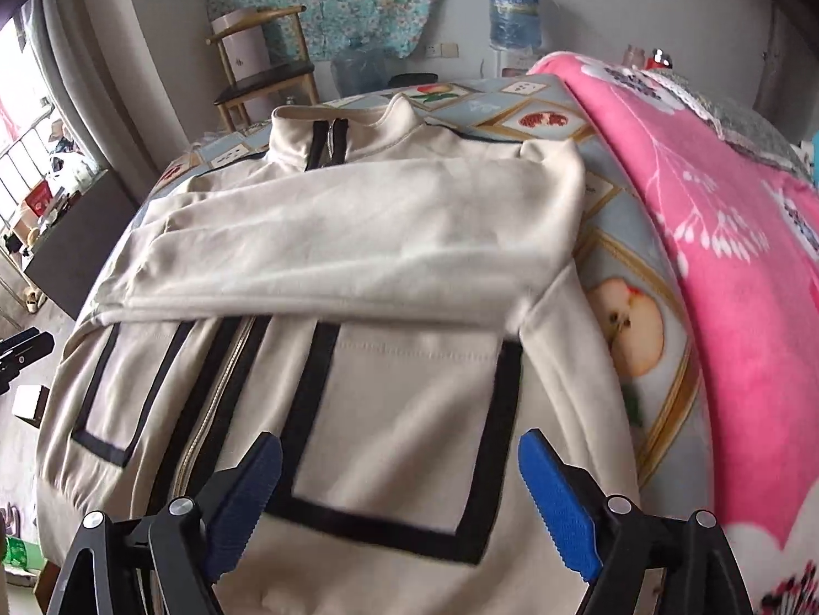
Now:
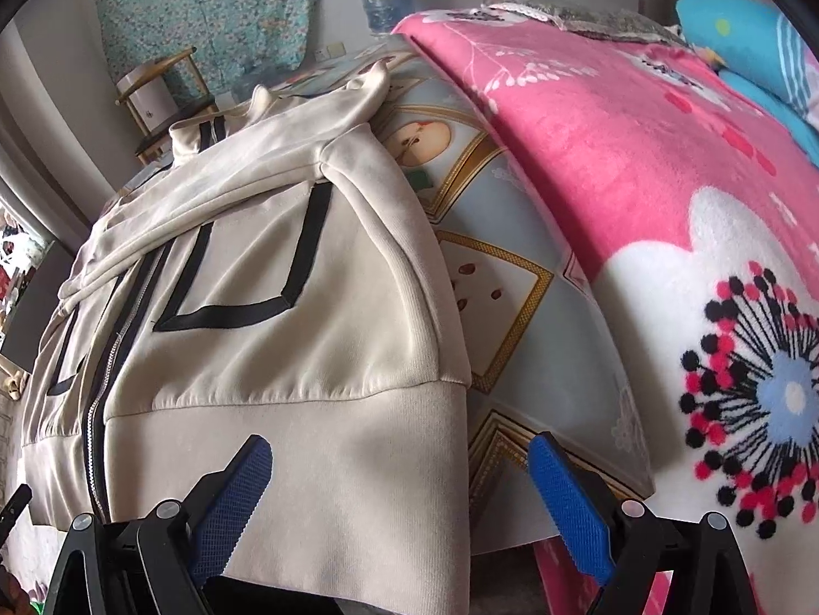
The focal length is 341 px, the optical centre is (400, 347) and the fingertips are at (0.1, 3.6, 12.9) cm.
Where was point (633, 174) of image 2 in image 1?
[784, 458]
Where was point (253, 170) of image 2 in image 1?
[421, 287]
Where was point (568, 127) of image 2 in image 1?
[755, 360]
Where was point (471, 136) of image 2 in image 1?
[682, 345]
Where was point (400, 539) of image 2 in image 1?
out of view
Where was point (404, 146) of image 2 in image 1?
[613, 325]
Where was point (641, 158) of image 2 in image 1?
[795, 438]
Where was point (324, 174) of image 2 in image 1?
[522, 339]
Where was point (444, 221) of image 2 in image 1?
[646, 489]
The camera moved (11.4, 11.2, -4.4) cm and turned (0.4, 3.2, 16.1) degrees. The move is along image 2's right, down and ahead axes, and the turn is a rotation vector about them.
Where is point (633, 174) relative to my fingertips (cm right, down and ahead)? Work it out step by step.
Match in image 1: (784, 458)
Lens distortion: too large to triangulate
Depth ≈ 15.9 cm
Right of the camera ≈ 15.0 cm
Down from the camera ≈ -11.1 cm
From the fingertips = (right, down, depth) - fingertips = (15.0, -11.1, 15.9) - (0.1, 3.6, 12.9) = (14.9, -14.7, 3.0) cm
Between the fingers? no
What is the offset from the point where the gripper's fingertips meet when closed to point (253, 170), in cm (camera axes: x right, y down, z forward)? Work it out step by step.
Match in image 1: (421, 287)
Lens distortion: too large to triangulate
Depth ≈ 24.1 cm
Right of the camera ≈ -12.4 cm
Down from the camera ≈ -15.0 cm
From the fingertips = (right, down, depth) - fingertips = (-12.4, -15.0, 24.1) - (0.1, 3.6, 12.9) = (-12.5, -18.6, 11.2) cm
Between the fingers? no
